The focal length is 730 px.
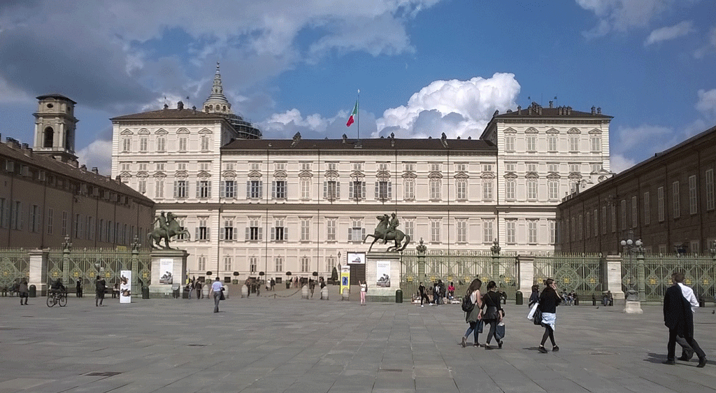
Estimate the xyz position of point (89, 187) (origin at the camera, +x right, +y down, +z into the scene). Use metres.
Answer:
(-22.03, -0.77, 59.81)

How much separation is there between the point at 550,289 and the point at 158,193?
217ft

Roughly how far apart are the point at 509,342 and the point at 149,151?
65.3 meters

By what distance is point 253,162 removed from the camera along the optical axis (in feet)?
249

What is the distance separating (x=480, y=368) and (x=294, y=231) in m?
63.7

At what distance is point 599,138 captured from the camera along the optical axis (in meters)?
74.7

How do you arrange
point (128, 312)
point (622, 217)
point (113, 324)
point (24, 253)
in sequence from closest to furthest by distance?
1. point (113, 324)
2. point (128, 312)
3. point (24, 253)
4. point (622, 217)

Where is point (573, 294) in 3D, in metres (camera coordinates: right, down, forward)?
(11.29, 5.16, 38.34)

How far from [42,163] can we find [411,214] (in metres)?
36.2

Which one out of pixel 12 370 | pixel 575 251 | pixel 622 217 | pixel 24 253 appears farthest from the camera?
pixel 575 251

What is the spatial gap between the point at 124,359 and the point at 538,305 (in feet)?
26.6

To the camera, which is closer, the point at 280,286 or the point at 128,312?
the point at 128,312

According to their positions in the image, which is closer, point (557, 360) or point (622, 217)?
point (557, 360)

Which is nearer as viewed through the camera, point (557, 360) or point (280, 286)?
point (557, 360)

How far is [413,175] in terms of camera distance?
75812 mm

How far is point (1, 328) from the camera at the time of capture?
18.5 m

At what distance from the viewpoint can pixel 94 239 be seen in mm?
60844

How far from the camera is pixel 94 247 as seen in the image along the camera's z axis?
198 ft

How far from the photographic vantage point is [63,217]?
5538cm

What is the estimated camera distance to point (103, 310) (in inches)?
1115

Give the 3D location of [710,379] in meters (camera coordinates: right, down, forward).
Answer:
(5.37, 2.79, 11.12)

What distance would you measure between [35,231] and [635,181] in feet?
139

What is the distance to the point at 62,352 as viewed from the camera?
1361 cm
